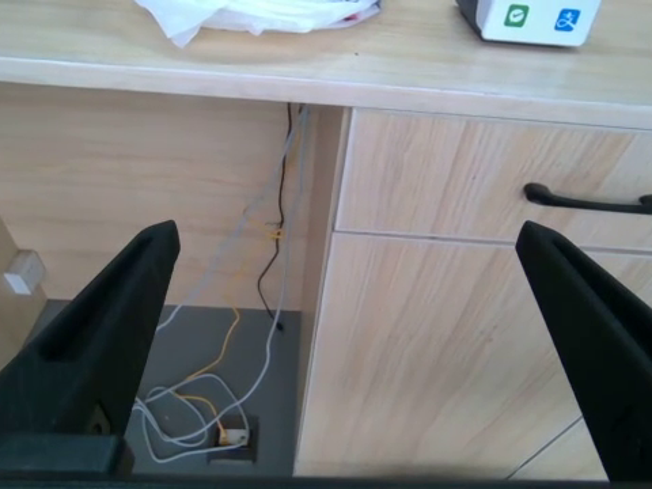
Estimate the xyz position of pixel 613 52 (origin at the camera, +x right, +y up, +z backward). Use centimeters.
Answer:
(25.7, 17.2, -40.9)

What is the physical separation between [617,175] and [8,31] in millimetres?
498

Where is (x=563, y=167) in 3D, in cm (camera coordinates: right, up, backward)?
(19.7, 6.4, -37.8)

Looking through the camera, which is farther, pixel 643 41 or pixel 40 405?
pixel 643 41

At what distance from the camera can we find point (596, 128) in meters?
0.351

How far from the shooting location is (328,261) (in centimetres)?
46.3

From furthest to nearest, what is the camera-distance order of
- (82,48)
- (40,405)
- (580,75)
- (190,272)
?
1. (190,272)
2. (580,75)
3. (82,48)
4. (40,405)

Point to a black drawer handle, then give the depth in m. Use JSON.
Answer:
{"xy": [595, 204], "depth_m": 0.388}

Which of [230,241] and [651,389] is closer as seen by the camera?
[651,389]

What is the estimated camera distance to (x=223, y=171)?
3.120ft

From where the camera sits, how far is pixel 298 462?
850 millimetres

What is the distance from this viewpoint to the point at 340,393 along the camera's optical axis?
657mm

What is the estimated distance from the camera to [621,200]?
16.03 inches

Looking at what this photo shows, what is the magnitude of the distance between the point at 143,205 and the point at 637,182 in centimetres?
93.5

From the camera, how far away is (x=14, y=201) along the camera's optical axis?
102.1 cm

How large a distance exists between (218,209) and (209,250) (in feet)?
0.467

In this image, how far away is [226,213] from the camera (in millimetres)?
1035

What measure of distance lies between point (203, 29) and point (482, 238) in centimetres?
31.1
